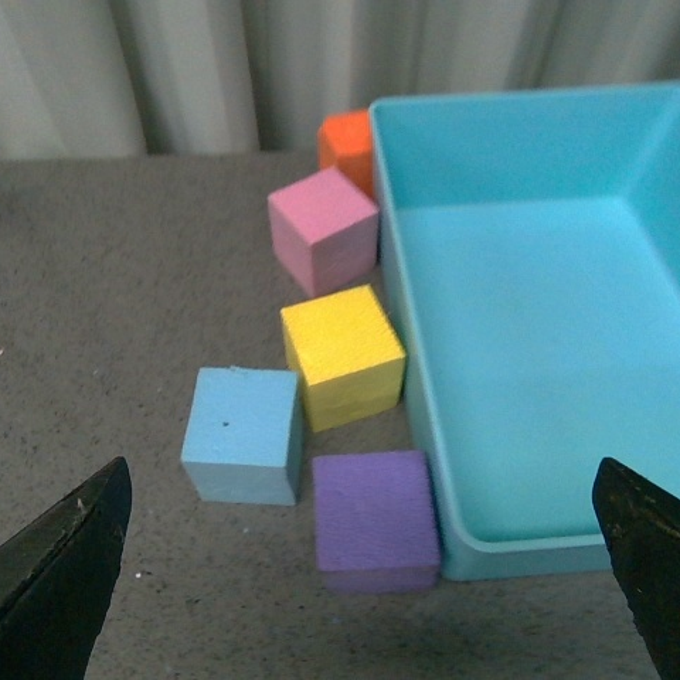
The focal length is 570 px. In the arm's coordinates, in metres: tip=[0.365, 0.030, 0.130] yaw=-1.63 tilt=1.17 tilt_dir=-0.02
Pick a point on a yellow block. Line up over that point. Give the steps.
Yellow block: at (343, 347)
Spot straight below the gripper: (357, 667)
Offset right in the picture ≈ -0.001 m
Offset up in the picture ≈ 0.157 m
Picture right, in the arm's axes = (cos(yaw), sin(yaw)) = (cos(-1.63), sin(-1.63)) = (-0.059, -0.998)
Picture up, in the arm's axes = (-sin(yaw), cos(yaw)) = (0.998, -0.059)
Move = offset right * picture right + offset up * picture up = -0.001 * (-0.059, -0.998) + 0.157 * (0.998, -0.059) = (0.157, -0.008) m
New position = tip + move = (0.365, 0.030) + (0.157, -0.008) = (0.522, 0.022) m
Length of the move = sqrt(0.157^2 + (-0.008)^2) = 0.157 m
Lined up to begin with (within 0.02 m)? 0.157 >= 0.02, so no
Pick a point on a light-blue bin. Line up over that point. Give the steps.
Light-blue bin: at (570, 230)
Spot straight below the gripper: (357, 667)
Offset right in the picture ≈ 0.189 m
Offset up in the picture ≈ 0.315 m
Picture right, in the arm's axes = (cos(yaw), sin(yaw)) = (cos(-1.63), sin(-1.63)) = (-0.059, -0.998)
Picture up, in the arm's axes = (-sin(yaw), cos(yaw)) = (0.998, -0.059)
Move = offset right * picture right + offset up * picture up = 0.189 * (-0.059, -0.998) + 0.315 * (0.998, -0.059) = (0.303, -0.207) m
New position = tip + move = (0.365, 0.030) + (0.303, -0.207) = (0.668, -0.177) m
Length of the move = sqrt(0.303^2 + (-0.207)^2) = 0.367 m
Lined up to begin with (within 0.02 m)? 0.367 >= 0.02, so no
